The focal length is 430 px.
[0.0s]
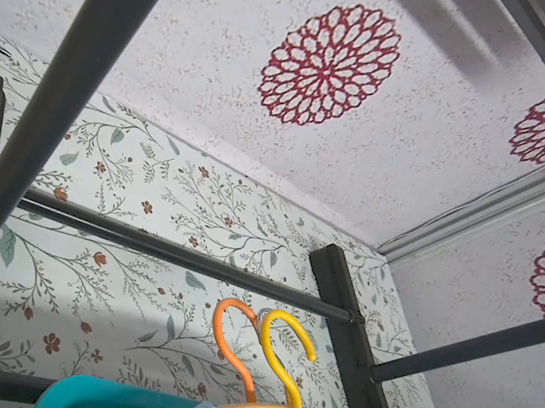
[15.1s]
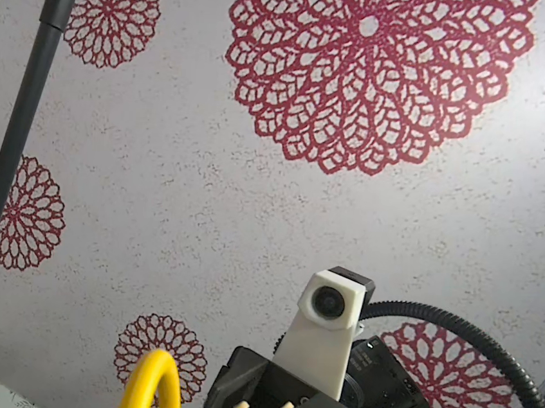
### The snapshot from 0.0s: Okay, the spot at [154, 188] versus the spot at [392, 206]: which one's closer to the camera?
the spot at [154, 188]

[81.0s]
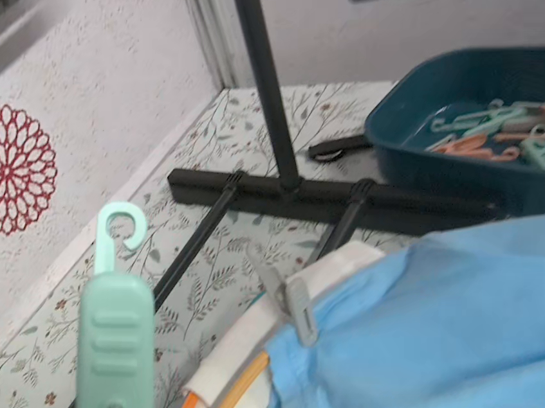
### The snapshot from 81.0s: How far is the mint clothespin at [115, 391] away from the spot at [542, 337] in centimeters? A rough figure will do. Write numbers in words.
twenty-six centimetres

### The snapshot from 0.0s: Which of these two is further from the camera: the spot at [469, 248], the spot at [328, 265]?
the spot at [469, 248]

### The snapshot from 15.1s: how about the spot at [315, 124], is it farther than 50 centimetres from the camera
yep

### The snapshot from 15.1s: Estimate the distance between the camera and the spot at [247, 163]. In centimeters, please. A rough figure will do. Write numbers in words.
seventy-one centimetres

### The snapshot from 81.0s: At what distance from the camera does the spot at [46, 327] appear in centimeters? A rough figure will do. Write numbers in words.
fifty-three centimetres

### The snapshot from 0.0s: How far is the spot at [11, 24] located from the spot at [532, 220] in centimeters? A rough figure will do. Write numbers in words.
eighty-eight centimetres

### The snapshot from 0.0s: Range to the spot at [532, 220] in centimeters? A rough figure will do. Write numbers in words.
ninety-three centimetres

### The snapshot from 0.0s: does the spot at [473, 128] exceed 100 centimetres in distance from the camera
nope

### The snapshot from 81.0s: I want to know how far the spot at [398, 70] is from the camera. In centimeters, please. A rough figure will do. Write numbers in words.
seventy-nine centimetres

